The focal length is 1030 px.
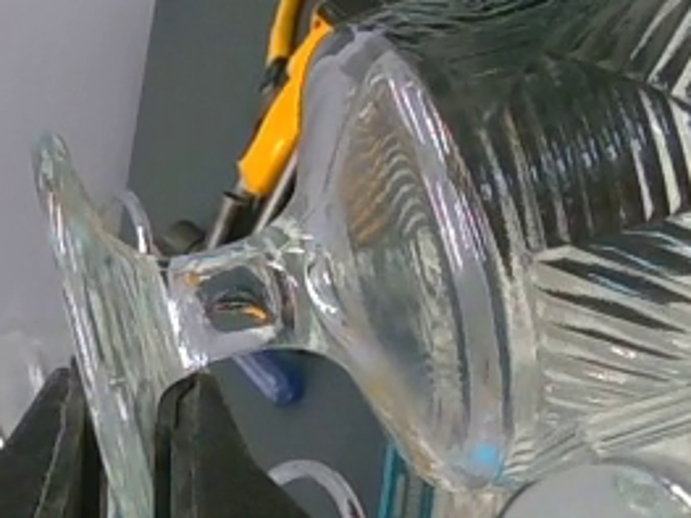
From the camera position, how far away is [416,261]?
0.12 metres

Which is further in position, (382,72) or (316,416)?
(316,416)

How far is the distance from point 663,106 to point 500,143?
0.02m

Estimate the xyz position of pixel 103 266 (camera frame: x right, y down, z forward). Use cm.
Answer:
(-3.1, 0.1, 12.8)

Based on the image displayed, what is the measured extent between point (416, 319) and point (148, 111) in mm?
685

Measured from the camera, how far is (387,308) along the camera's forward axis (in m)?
0.13

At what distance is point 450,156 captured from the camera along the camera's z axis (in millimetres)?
117

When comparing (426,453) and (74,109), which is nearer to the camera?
(426,453)

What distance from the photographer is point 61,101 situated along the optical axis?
77.0 centimetres

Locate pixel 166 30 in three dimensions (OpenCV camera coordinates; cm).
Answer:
(-13.8, -17.6, 78.4)

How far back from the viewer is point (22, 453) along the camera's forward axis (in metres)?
0.10

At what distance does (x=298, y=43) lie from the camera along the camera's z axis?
2.230 feet

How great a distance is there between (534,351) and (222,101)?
621mm

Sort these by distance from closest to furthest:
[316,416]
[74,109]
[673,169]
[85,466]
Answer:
[85,466]
[673,169]
[316,416]
[74,109]

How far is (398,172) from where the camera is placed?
123 millimetres

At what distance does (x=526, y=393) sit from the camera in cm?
12.3

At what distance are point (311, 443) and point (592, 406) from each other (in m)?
0.49
